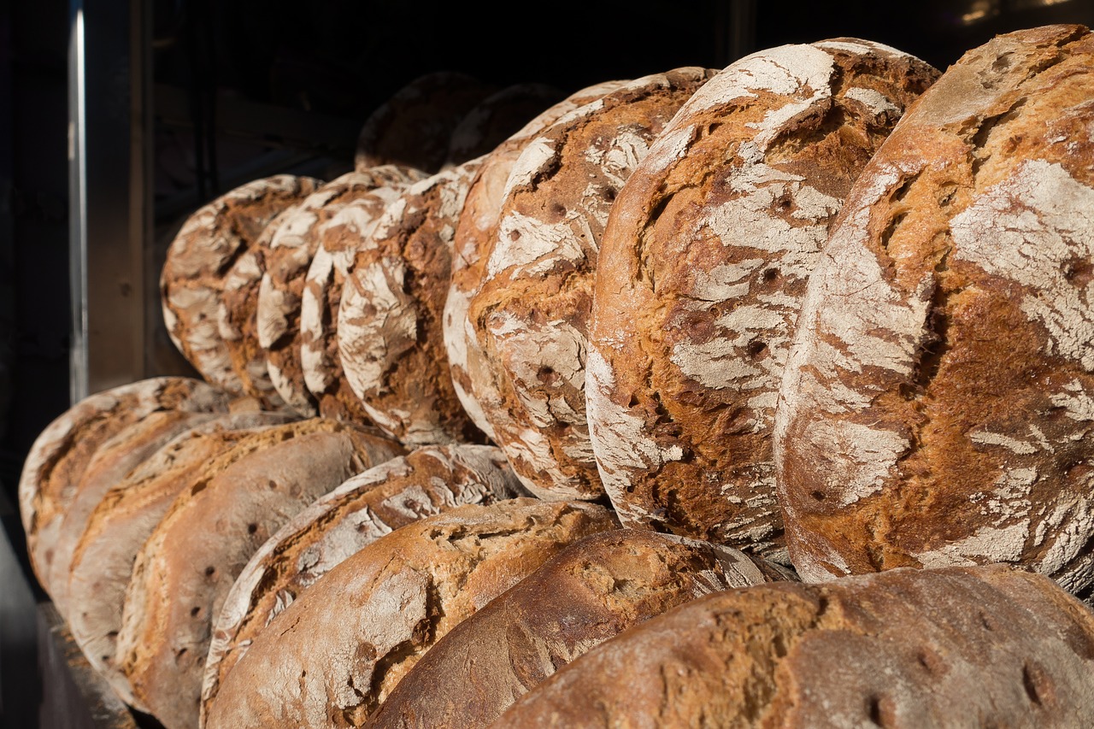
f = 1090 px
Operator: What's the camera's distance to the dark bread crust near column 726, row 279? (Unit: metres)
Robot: 0.551 metres.
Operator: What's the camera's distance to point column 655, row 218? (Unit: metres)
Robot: 0.578 metres.
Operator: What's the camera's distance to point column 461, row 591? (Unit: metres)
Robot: 0.623 metres.
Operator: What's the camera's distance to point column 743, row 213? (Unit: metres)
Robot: 0.550 metres.
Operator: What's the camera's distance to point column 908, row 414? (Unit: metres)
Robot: 0.492 metres.
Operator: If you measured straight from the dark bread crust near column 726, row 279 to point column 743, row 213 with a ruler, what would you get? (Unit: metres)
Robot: 0.034 metres.
